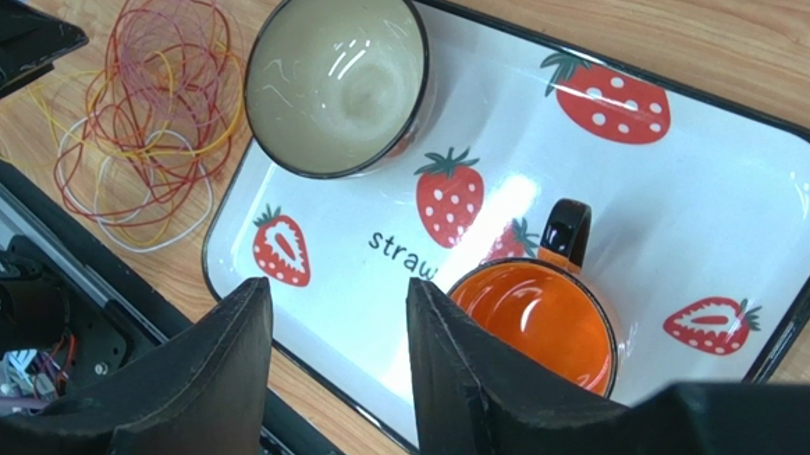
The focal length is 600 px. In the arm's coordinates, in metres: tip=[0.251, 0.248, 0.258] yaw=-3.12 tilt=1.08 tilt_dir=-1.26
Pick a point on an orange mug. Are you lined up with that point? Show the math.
Orange mug: pixel (521, 295)
Going straight down, the gripper lands at: (504, 294)
Offset right in the image ~ 0.007 m
Offset up in the image ~ 0.000 m
Image right, in the arm's axes = (cos(yaw), sin(yaw)) = (cos(-3.12), sin(-3.12)) = (-1.000, -0.022)
Image up, in the arm's axes = (-sin(yaw), cos(yaw)) = (0.022, -1.000)
Move = offset right * image right + offset up * image up = 0.007 * (-1.000, -0.022) + 0.000 * (0.022, -1.000) = (-0.007, 0.000) m
Target = tip + move = (0.251, 0.248) + (-0.007, 0.000) = (0.244, 0.248) m
Distance to move = sqrt((-0.007)**2 + 0.000**2) = 0.007 m
Lined up (within 0.02 m)? 0.007 < 0.02, so yes
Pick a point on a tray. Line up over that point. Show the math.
Tray: pixel (727, 196)
Going straight down, the gripper lands at: (504, 294)
Offset right in the image ~ 0.104 m
Offset up in the image ~ 0.052 m
Image right, in the arm's axes = (cos(yaw), sin(yaw)) = (cos(-3.12), sin(-3.12)) = (-1.000, -0.022)
Image up, in the arm's axes = (-sin(yaw), cos(yaw)) = (0.022, -1.000)
Move = offset right * image right + offset up * image up = 0.104 * (-1.000, -0.022) + 0.052 * (0.022, -1.000) = (-0.103, -0.054) m
Target = tip + move = (0.251, 0.248) + (-0.103, -0.054) = (0.148, 0.194) m
Distance to move = sqrt((-0.103)**2 + (-0.054)**2) = 0.116 m
Lined up already (within 0.02 m)? 0.116 >= 0.02, so no
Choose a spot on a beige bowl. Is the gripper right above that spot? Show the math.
Beige bowl: pixel (336, 92)
Going straight down, the gripper lands at: (504, 294)
Offset right in the image ~ -0.125 m
Offset up in the image ~ 0.144 m
Image right, in the arm's axes = (cos(yaw), sin(yaw)) = (cos(-3.12), sin(-3.12)) = (-1.000, -0.022)
Image up, in the arm's axes = (-sin(yaw), cos(yaw)) = (0.022, -1.000)
Move = offset right * image right + offset up * image up = -0.125 * (-1.000, -0.022) + 0.144 * (0.022, -1.000) = (0.128, -0.141) m
Target = tip + move = (0.251, 0.248) + (0.128, -0.141) = (0.379, 0.107) m
Distance to move = sqrt(0.128**2 + (-0.141)**2) = 0.190 m
Lined up (within 0.02 m)? 0.190 >= 0.02, so no
